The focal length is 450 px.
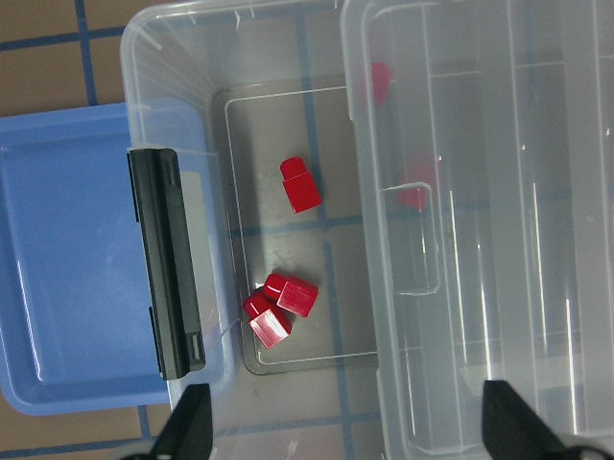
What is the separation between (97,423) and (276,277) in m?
0.293

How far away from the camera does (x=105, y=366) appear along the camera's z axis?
1.767 ft

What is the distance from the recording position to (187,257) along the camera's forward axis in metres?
0.347

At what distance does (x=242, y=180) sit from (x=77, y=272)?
222mm

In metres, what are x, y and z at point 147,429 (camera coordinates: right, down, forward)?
(-0.205, 0.247, 0.549)

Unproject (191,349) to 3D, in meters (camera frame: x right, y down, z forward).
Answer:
(-0.096, 0.094, 0.348)

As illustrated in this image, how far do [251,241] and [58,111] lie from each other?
25.1cm

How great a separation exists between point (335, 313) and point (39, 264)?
1.143 ft

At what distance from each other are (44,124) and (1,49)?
101mm

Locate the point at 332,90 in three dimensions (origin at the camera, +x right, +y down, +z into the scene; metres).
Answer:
(0.019, -0.150, 0.488)

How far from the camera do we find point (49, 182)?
19.92 inches

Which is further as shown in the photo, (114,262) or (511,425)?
(114,262)

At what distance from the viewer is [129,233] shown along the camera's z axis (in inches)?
20.25

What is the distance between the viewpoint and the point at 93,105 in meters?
0.497

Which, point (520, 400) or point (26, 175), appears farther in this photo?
point (26, 175)

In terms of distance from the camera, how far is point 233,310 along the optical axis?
509mm

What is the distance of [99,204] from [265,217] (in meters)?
0.189

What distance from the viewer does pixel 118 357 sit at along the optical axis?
537mm

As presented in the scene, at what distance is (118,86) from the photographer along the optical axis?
49.5 centimetres

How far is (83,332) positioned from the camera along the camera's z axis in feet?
1.745

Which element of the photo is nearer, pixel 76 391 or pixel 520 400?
pixel 520 400
